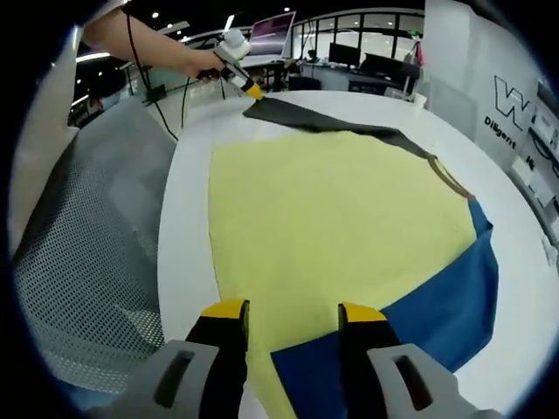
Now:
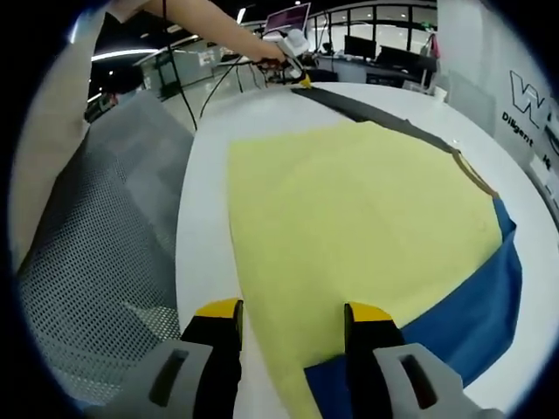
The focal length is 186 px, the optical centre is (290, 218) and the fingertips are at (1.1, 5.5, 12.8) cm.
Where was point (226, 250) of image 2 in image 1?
[206, 253]
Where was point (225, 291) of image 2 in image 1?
[206, 293]
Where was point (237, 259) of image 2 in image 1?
[216, 262]
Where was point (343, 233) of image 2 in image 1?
[316, 233]
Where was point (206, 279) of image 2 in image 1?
[188, 281]
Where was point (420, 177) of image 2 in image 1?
[393, 181]
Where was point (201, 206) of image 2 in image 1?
[182, 210]
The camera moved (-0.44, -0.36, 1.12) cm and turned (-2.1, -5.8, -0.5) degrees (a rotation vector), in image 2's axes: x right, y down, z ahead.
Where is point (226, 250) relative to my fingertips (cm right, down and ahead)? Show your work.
Match in image 1: (206, 253)
Lens distortion: small
With the camera's turn undone = (206, 253) rotated by (2.1, 5.8, 0.5) degrees = (228, 244)
Shift in y = 244 - 250 = -6 px, too small to triangulate
Depth by eye: about 16.1 cm
Right of the camera: about -5.8 cm
Down from the camera: about 3.0 cm
Offset = (right, down, depth) - fingertips = (-5.8, 3.0, 16.1) - (1.1, 5.5, 12.8) = (-6.9, -2.5, 3.3) cm
Is that point where the fingertips would close? no
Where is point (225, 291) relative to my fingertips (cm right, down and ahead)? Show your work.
Match in image 1: (206, 293)
Lens distortion: too large to triangulate
Depth by eye: about 13.8 cm
Right of the camera: about -5.3 cm
Down from the camera: about 6.0 cm
Offset = (right, down, depth) - fingertips = (-5.3, 6.0, 13.8) - (1.1, 5.5, 12.8) = (-6.4, 0.5, 1.0) cm
Is that point where the fingertips would close? no
